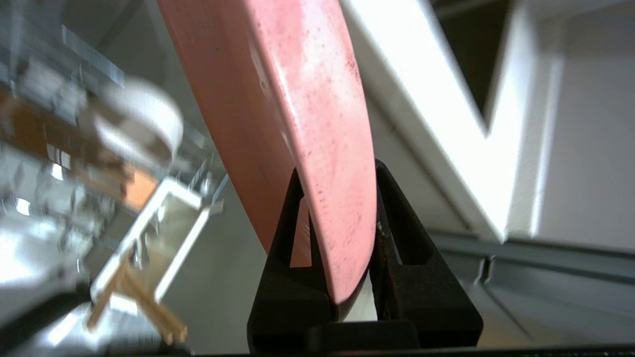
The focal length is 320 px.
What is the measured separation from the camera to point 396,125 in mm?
377

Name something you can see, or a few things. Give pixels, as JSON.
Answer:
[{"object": "bowl", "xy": [138, 124]}, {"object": "plate", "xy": [297, 98]}]
